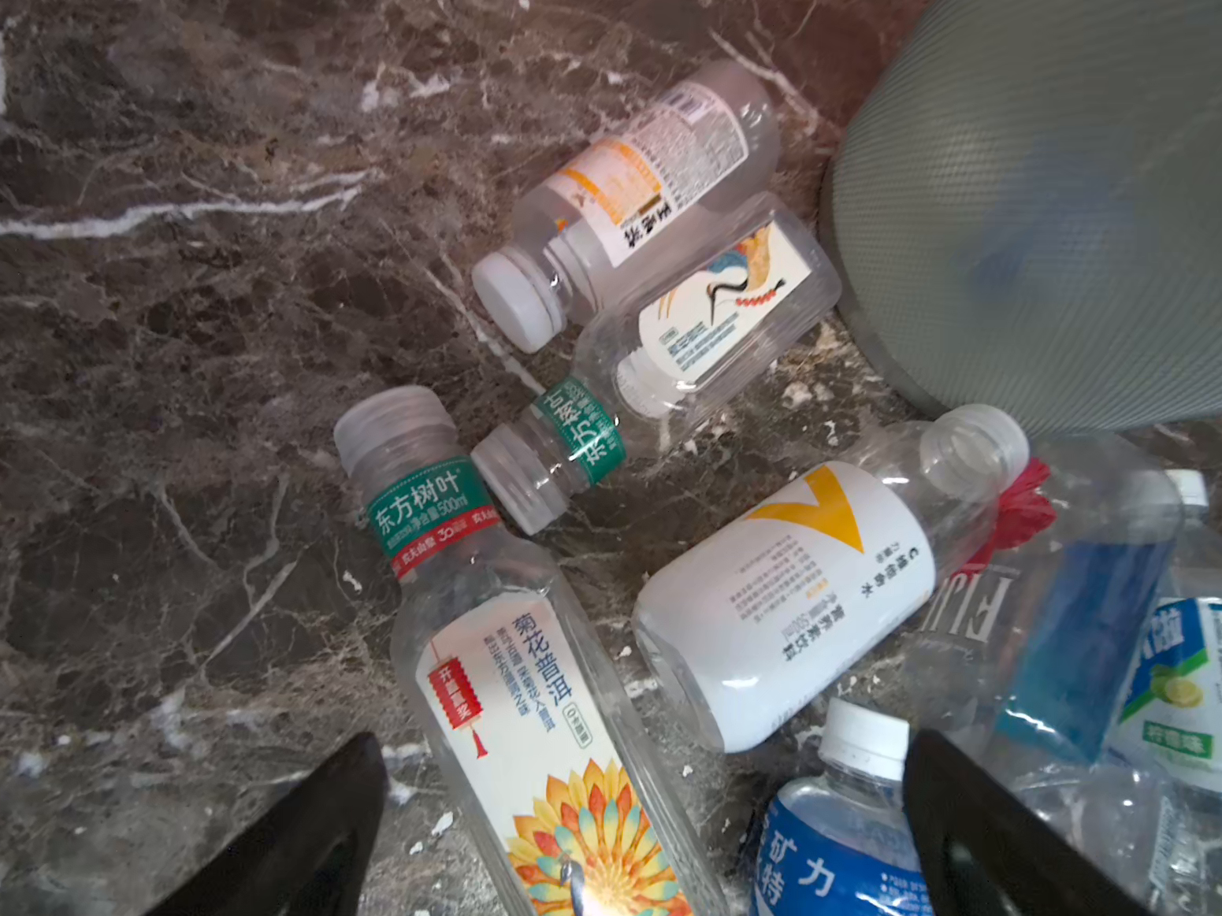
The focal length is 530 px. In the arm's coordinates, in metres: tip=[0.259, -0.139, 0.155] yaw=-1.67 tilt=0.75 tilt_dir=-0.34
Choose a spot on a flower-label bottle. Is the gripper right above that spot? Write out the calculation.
Flower-label bottle: pixel (553, 737)
Where the gripper would land: (580, 694)
Offset right in the image ~ -0.008 m
Offset up in the image ~ -0.011 m
Image right, in the arm's axes = (cos(yaw), sin(yaw)) = (cos(-1.67), sin(-1.67)) = (-0.099, -0.995)
Image up, in the arm's axes = (-sin(yaw), cos(yaw)) = (0.995, -0.099)
Move = offset right * image right + offset up * image up = -0.008 * (-0.099, -0.995) + (-0.011) * (0.995, -0.099) = (-0.010, 0.009) m
Target = tip + move = (0.259, -0.139) + (-0.010, 0.009) = (0.249, -0.130) m
Length of the move = sqrt((-0.010)**2 + 0.009**2) = 0.013 m
Lined up (within 0.02 m)? 0.013 < 0.02, so yes
